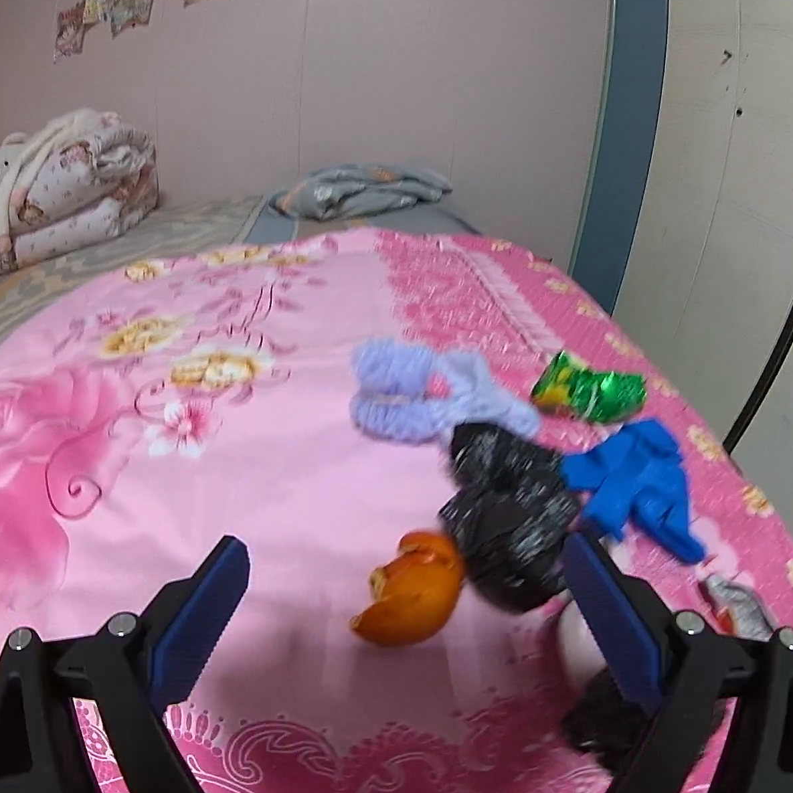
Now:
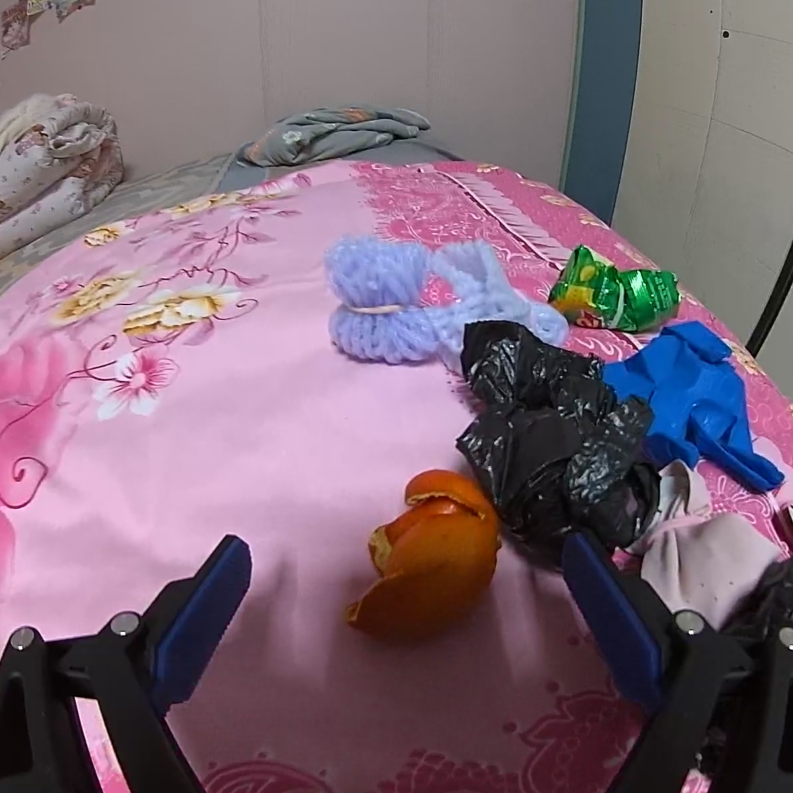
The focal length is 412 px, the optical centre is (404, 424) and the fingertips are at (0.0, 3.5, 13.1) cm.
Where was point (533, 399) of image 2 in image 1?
[503, 481]
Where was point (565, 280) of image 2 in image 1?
[545, 380]
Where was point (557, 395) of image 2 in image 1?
[519, 480]
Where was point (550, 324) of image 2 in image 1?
[525, 420]
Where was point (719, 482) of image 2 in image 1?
[650, 553]
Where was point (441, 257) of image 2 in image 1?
[443, 360]
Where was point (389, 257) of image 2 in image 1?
[403, 360]
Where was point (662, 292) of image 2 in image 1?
[629, 391]
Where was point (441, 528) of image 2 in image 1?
[421, 571]
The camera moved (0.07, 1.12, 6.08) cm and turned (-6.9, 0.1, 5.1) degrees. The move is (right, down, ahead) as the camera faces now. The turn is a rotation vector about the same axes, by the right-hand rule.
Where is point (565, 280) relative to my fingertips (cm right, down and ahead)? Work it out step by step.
Match in image 1: (545, 380)
Lens distortion: too large to triangulate
Depth by eye ≈ 23.8 cm
Right of the camera ≈ 10.3 cm
Down from the camera ≈ -9.2 cm
From the fingertips = (right, down, depth) − fingertips = (10.3, -9.2, 23.8) − (0.0, 3.5, 13.1) = (10.3, -12.7, 10.7) cm
Between the fingers? no
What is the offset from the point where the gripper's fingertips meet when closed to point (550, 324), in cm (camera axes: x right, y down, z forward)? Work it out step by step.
Match in image 1: (525, 420)
Lens distortion: too large to triangulate
Depth by eye ≈ 20.9 cm
Right of the camera ≈ 7.9 cm
Down from the camera ≈ -5.4 cm
From the fingertips = (right, down, depth) − fingertips = (7.9, -5.4, 20.9) − (0.0, 3.5, 13.1) = (7.9, -8.9, 7.8) cm
Between the fingers? no
